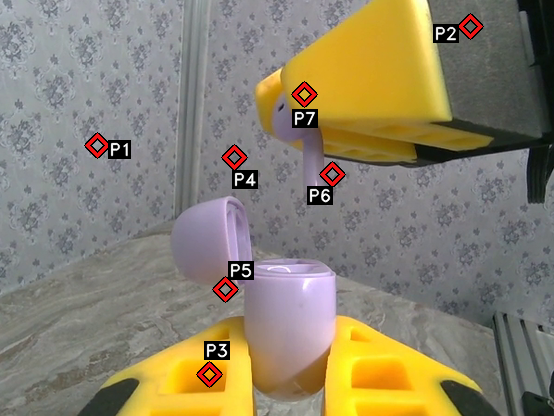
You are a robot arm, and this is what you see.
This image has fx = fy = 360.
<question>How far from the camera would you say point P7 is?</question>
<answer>about 9.2 cm</answer>
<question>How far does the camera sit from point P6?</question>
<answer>about 76.1 cm</answer>
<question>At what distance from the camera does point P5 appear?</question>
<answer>about 64.2 cm</answer>
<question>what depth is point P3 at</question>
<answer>about 6.9 cm</answer>
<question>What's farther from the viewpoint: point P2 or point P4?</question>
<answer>point P4</answer>
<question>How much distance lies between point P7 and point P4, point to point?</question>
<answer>about 77.0 cm</answer>
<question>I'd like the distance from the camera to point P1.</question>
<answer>about 66.4 cm</answer>
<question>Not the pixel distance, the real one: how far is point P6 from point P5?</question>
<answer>about 31.9 cm</answer>
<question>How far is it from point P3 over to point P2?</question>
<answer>about 9.8 cm</answer>
